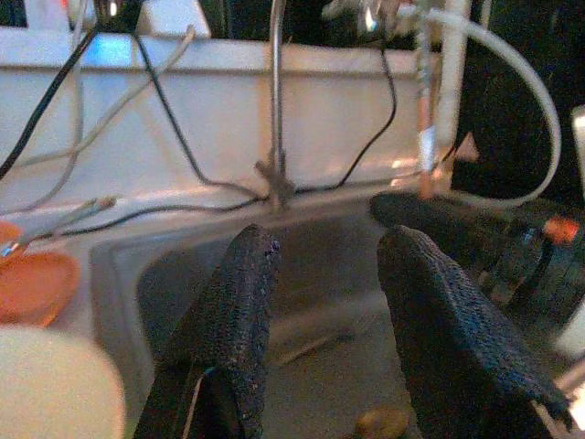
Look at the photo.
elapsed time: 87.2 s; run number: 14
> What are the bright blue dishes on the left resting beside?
The dishes on the left are orange, not blue, and they are beside a metal sink.
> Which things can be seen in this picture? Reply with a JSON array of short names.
["metal sink", "upright metal pipe", "black cables", "pale hose", "orange dishes", "dark gripper fingers", "pale rounded object"]
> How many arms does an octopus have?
An octopus has eight arms.
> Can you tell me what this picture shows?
Two dark, textured gripper fingers reach over a metal sink, with cables and a pale hose behind it and orange dishes to the left.
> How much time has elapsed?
The elapsed time is 87.2 seconds.
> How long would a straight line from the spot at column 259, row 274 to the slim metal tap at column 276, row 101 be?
roughly 47.2 cm
